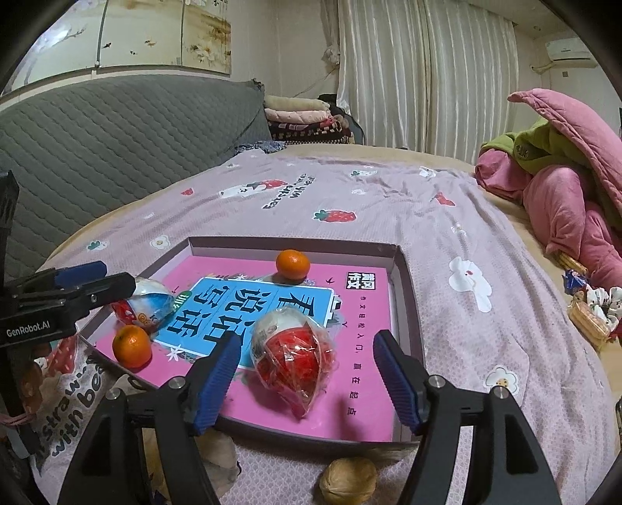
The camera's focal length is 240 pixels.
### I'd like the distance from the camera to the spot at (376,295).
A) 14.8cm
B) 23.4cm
B

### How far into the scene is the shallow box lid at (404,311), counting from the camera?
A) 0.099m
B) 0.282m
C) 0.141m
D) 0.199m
D

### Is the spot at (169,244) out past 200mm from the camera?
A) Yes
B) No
A

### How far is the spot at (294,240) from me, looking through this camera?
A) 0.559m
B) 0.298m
B

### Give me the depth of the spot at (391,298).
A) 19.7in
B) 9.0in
B

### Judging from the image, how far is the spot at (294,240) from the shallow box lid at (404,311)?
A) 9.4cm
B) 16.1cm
B

